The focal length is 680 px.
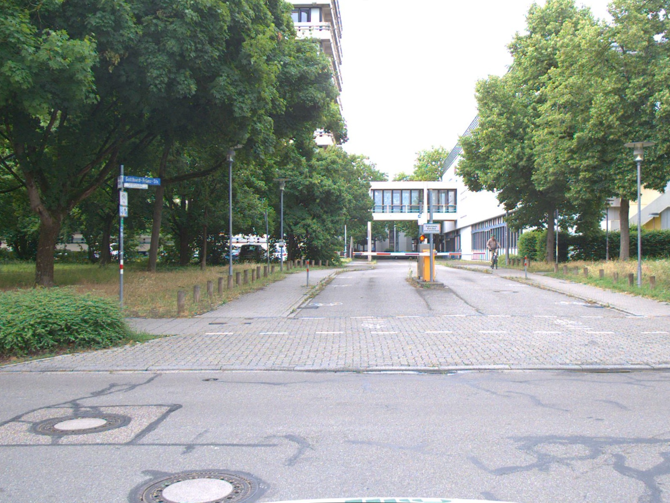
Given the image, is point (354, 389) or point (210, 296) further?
point (210, 296)

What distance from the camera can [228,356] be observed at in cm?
1011

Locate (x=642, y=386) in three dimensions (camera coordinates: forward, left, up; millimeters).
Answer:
(7784, -3597, -1505)

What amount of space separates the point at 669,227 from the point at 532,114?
1919 cm

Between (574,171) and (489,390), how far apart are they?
23.1 metres

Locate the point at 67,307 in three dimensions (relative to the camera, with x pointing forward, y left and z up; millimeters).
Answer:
(11015, 4285, -850)

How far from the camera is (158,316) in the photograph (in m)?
15.0

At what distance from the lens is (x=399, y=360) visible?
32.0 ft

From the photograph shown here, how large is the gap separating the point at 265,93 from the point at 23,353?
8.47 m

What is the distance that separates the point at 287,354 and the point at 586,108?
23581 mm

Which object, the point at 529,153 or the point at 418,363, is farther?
the point at 529,153

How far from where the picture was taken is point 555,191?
112 ft

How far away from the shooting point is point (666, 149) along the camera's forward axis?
26403mm

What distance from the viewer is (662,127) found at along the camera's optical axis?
26.5m

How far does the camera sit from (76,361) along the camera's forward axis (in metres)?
10.1

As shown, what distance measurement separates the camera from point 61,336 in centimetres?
1073

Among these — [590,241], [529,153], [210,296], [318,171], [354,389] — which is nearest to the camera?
[354,389]

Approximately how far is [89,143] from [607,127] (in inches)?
769

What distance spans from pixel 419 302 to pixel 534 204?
25.8 metres

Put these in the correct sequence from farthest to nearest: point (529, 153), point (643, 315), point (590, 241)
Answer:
point (590, 241) → point (529, 153) → point (643, 315)

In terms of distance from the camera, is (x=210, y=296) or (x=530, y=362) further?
(x=210, y=296)

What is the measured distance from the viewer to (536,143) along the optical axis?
105 ft

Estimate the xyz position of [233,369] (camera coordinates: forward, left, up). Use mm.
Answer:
(9328, 1380, -1542)
